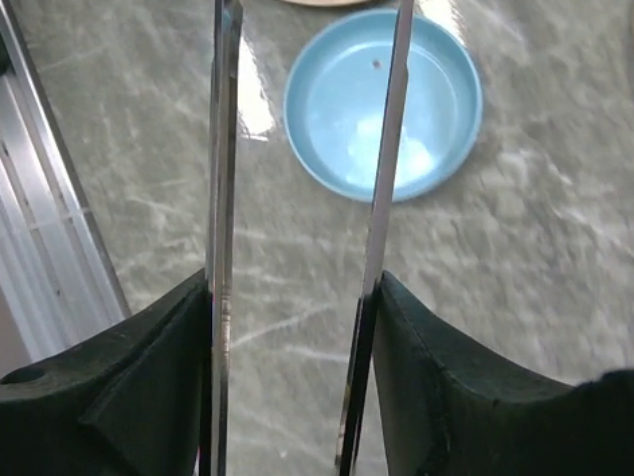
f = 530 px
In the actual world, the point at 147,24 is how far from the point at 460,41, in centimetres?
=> Best guess: 20.4 cm.
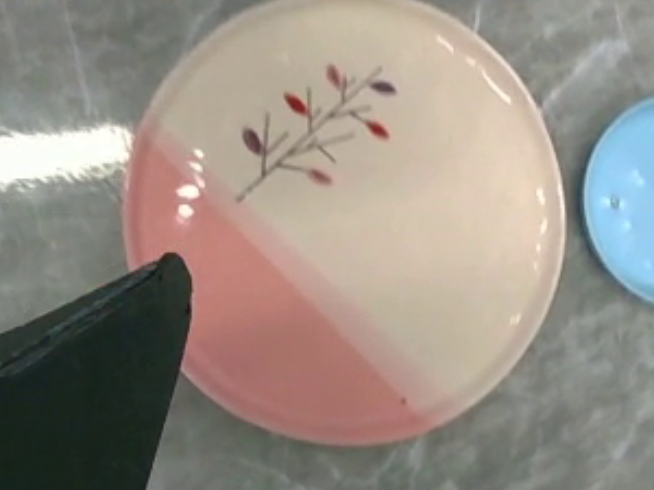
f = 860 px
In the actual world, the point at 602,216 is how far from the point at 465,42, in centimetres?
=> Best guess: 11.8 cm.
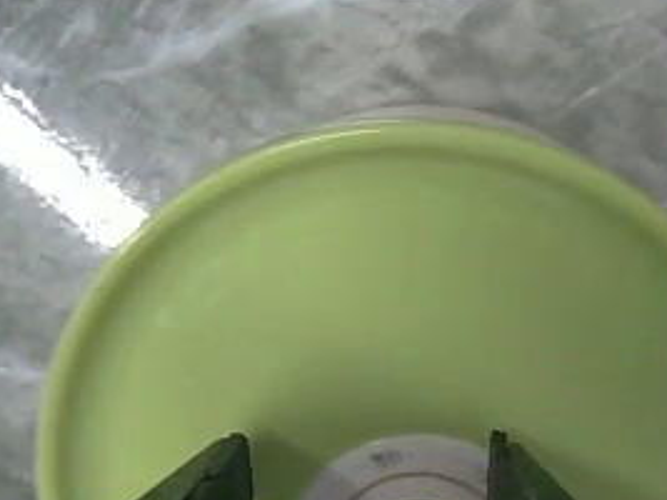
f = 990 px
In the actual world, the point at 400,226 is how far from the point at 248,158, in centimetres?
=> Best guess: 2.3 cm.
